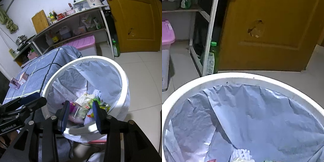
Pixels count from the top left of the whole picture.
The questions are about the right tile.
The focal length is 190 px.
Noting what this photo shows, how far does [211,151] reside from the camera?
12.69 inches

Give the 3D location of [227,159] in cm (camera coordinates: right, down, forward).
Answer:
(-2.9, 14.1, 31.7)

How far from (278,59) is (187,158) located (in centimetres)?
122.9

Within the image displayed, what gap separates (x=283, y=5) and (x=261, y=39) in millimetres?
283

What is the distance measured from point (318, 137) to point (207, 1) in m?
1.066

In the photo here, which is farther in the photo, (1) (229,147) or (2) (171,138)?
(1) (229,147)

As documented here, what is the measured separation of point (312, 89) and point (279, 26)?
0.557 meters

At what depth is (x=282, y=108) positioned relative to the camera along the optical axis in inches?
11.78

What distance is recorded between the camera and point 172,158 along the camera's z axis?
0.179 m

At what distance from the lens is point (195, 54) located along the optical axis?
1.268 meters

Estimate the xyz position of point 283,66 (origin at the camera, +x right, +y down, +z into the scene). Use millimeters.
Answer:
(327, -122, 1485)

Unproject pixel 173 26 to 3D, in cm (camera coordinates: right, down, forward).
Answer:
(-49.2, -41.7, 125.3)

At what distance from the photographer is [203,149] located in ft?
1.037

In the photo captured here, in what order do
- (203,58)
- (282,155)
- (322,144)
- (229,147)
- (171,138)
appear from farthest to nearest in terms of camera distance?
1. (203,58)
2. (229,147)
3. (282,155)
4. (322,144)
5. (171,138)

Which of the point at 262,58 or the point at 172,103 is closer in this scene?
the point at 172,103

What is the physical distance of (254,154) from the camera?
0.314 meters

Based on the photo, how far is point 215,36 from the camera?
1161 millimetres

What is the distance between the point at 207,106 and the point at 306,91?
1213 millimetres

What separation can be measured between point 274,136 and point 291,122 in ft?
0.128

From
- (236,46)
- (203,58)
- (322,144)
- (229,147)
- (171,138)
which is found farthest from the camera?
(236,46)

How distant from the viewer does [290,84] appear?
137.5 centimetres

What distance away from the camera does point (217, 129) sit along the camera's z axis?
0.311m

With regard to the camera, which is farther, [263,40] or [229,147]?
[263,40]
